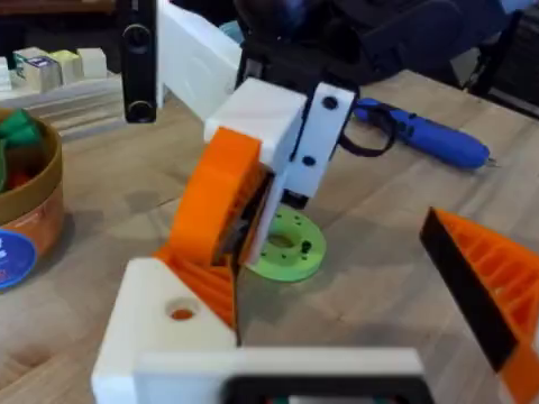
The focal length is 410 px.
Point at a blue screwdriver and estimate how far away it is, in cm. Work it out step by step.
Position in the image: (440, 140)
Edges: (419, 149), (430, 120)
Span in pixels = √((430 - 419)² + (149 - 120)²) = 31 px
Real span ≈ 4.5 cm
Depth = focal length · real span / span in pixels = 410 · 4.5 / 31 = 59.5 cm
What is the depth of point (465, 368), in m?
0.331
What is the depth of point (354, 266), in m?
0.405
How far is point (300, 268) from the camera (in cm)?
36.8
